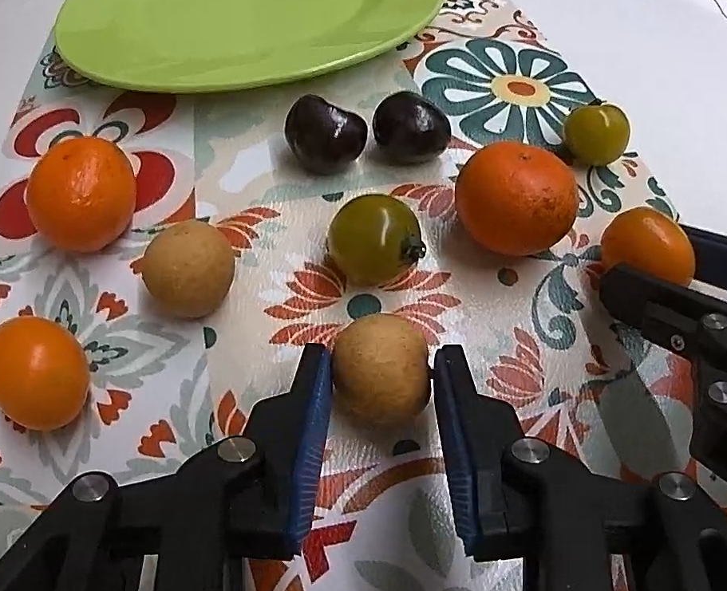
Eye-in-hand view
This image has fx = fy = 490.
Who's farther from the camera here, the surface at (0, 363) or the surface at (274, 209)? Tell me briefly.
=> The surface at (274, 209) lies farther out.
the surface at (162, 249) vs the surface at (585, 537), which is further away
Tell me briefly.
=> The surface at (162, 249), by depth.
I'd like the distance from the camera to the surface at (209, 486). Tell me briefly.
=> Close to 7.3 centimetres.
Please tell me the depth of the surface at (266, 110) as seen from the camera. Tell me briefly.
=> About 19.3 centimetres from the camera.
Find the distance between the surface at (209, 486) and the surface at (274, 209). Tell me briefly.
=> Somewhere around 11.3 centimetres.
